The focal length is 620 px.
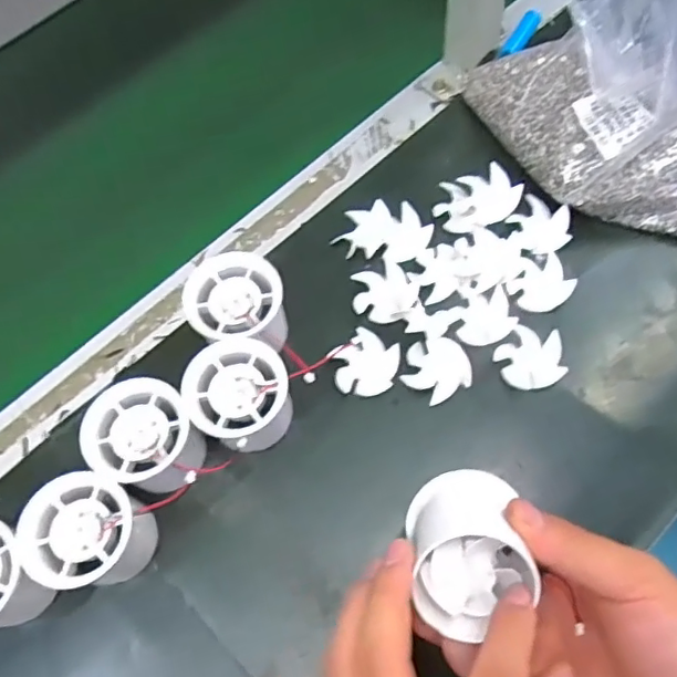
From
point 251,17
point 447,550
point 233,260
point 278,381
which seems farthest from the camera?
point 251,17

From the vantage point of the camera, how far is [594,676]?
0.252 m

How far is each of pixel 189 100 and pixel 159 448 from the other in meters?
0.287

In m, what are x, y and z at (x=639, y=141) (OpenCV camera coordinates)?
(0.196, -0.128, 0.404)

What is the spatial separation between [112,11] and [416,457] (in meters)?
0.530

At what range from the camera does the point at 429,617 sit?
0.254 metres

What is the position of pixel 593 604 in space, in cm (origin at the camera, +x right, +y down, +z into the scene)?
(11.1, 11.6, 26.3)

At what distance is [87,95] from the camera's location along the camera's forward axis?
0.637 meters

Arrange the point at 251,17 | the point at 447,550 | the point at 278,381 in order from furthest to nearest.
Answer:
the point at 251,17 → the point at 278,381 → the point at 447,550

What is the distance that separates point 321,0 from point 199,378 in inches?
15.02

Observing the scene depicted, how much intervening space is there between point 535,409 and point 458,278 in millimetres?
99

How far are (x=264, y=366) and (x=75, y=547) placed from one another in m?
0.136

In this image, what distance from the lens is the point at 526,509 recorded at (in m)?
0.254

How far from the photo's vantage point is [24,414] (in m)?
0.407

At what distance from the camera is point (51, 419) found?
40.4cm

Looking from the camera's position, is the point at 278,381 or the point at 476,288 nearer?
the point at 278,381

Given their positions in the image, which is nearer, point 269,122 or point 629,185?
point 629,185

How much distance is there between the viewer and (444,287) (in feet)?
1.353

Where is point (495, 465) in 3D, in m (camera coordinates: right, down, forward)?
(0.095, 0.077, 0.374)

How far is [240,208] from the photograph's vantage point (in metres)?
0.471

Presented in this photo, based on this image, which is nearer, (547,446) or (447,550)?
(447,550)

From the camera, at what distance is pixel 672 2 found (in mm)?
352

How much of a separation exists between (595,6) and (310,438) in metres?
0.323
